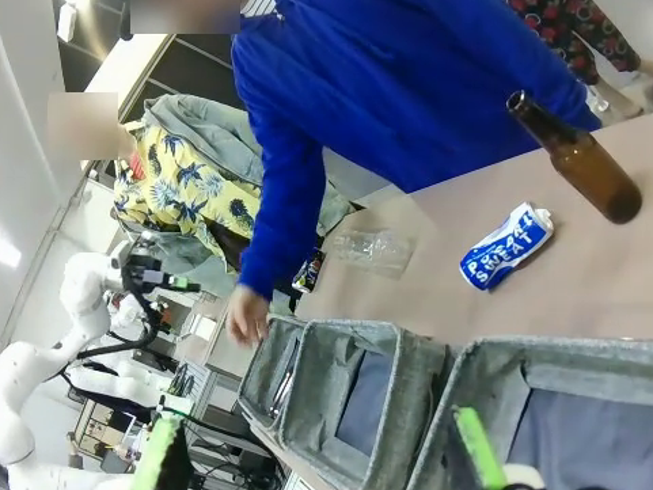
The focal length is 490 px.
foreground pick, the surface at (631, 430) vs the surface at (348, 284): the surface at (631, 430)
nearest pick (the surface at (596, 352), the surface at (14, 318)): the surface at (596, 352)
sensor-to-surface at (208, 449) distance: 2693 mm
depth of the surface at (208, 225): 1369 mm
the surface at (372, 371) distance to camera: 786 mm
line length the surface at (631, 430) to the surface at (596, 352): 86 mm
